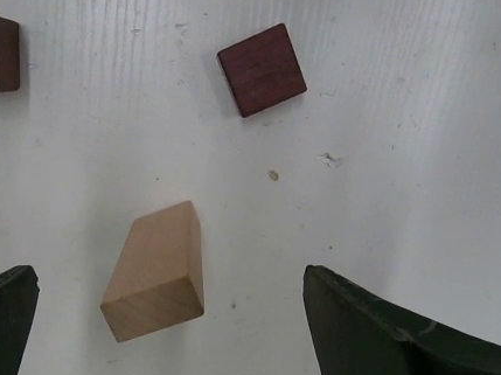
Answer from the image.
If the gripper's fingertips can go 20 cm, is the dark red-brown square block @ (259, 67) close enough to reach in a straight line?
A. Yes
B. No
A
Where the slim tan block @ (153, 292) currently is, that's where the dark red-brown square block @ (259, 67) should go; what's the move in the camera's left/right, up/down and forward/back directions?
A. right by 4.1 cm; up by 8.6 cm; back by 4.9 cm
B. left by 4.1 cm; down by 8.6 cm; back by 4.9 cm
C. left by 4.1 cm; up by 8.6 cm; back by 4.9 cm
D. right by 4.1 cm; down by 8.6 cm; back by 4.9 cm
B
